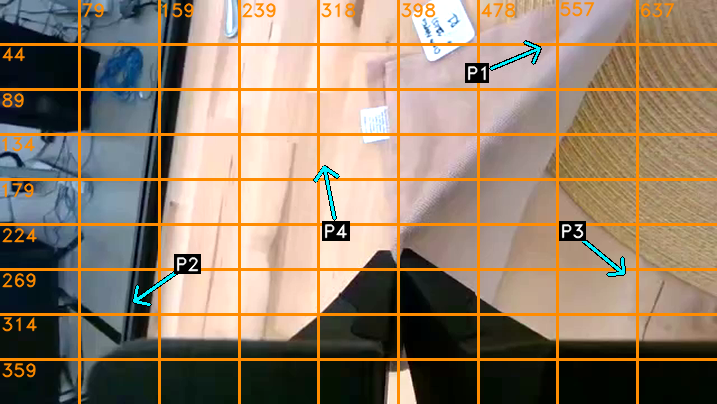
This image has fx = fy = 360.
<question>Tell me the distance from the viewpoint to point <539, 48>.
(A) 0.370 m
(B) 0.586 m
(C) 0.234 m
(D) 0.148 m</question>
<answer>(C)</answer>
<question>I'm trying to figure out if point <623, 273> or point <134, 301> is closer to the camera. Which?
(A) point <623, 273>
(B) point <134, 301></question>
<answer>(A)</answer>
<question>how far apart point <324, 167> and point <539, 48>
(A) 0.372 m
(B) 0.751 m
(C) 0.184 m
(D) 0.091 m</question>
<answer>(C)</answer>
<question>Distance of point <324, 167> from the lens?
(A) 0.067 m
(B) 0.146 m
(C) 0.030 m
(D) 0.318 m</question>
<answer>(D)</answer>
